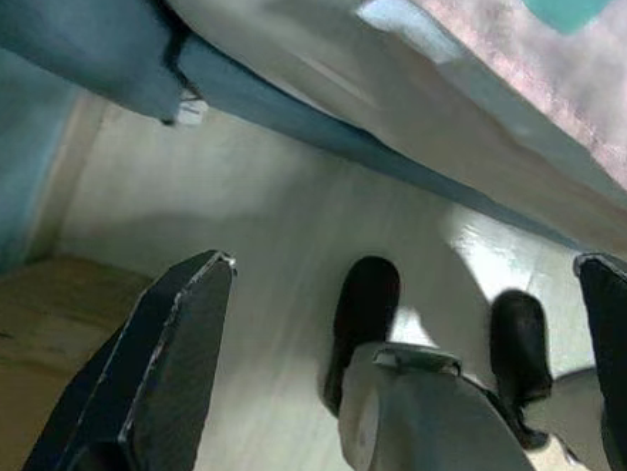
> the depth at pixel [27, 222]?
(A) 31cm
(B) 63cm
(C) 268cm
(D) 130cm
(B)
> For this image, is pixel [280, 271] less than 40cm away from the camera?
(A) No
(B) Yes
(A)
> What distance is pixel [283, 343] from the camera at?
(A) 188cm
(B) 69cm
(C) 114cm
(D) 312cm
(B)
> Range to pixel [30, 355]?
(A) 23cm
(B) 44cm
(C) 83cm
(B)
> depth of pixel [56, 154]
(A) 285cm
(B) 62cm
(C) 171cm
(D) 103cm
(B)
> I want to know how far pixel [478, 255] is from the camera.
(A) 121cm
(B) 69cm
(B)
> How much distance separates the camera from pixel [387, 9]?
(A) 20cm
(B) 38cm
(A)
